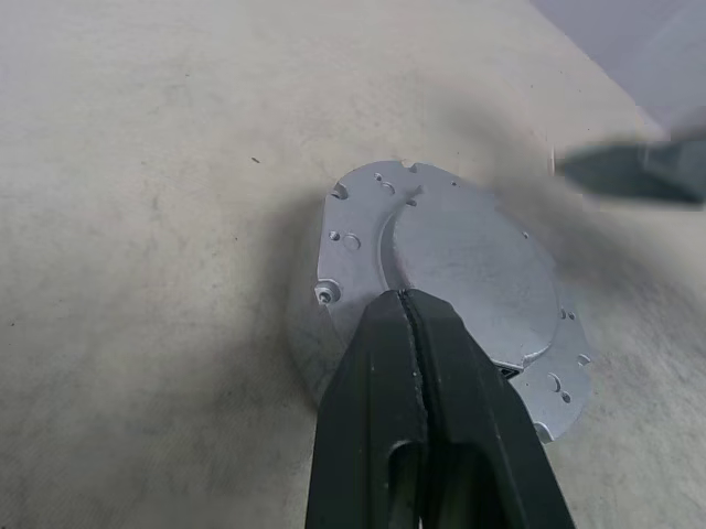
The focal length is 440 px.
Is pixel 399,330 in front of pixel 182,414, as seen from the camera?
yes

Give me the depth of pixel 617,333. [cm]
around 19.9 centimeters

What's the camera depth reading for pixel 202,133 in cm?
around 16.2 centimeters

